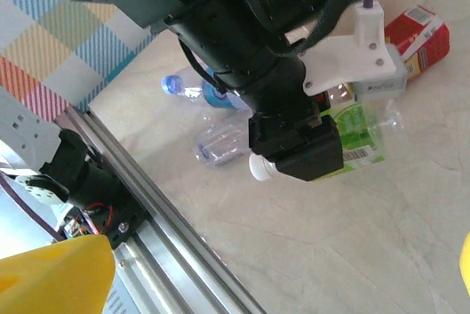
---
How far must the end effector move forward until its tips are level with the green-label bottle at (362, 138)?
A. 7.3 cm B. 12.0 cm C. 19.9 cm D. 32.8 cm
C
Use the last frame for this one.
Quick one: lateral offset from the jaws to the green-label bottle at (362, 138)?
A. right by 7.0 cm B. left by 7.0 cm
A
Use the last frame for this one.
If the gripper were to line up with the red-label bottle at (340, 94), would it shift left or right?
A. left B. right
B
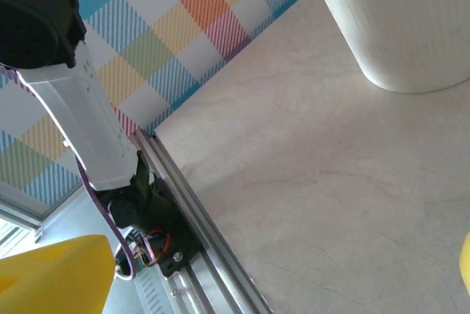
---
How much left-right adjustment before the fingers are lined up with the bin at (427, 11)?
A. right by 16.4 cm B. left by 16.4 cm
A
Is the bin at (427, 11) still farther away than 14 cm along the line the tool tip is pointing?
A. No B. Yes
B
